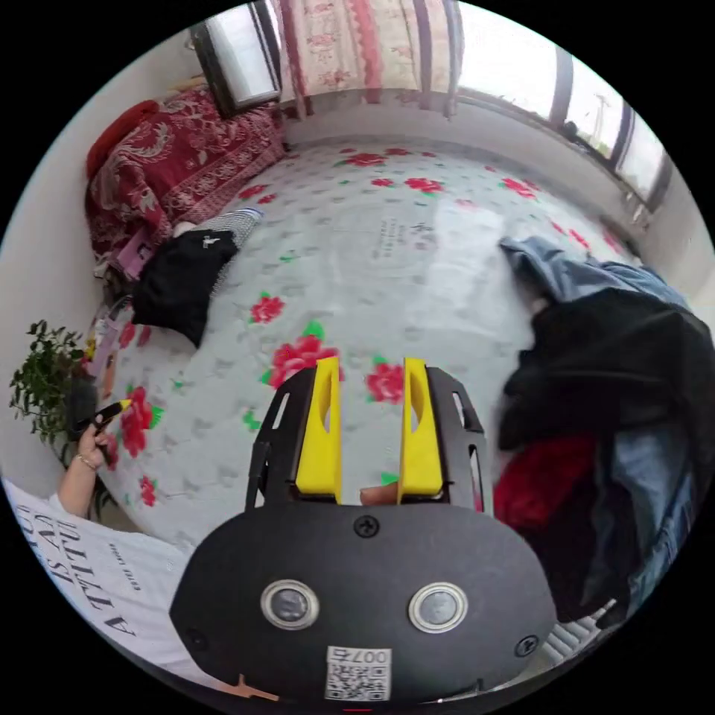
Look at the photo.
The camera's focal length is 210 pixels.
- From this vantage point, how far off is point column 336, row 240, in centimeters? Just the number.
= 54
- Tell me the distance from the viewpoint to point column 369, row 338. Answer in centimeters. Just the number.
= 42
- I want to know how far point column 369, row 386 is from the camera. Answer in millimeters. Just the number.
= 385
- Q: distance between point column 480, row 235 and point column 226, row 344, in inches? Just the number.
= 31
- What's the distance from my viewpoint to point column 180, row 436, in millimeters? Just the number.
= 377
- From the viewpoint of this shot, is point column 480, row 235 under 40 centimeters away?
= nope
